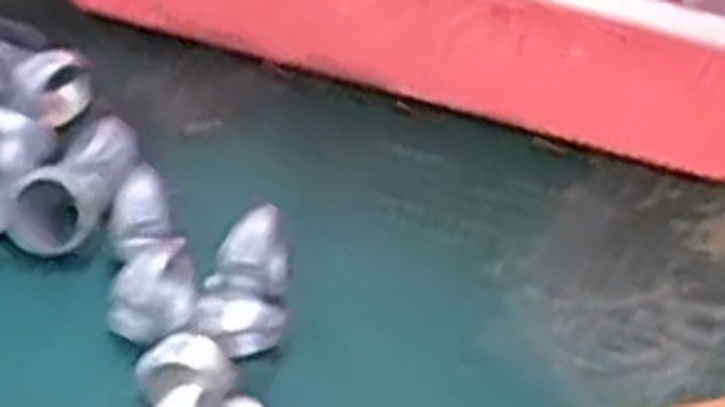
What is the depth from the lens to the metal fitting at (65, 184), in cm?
43.1
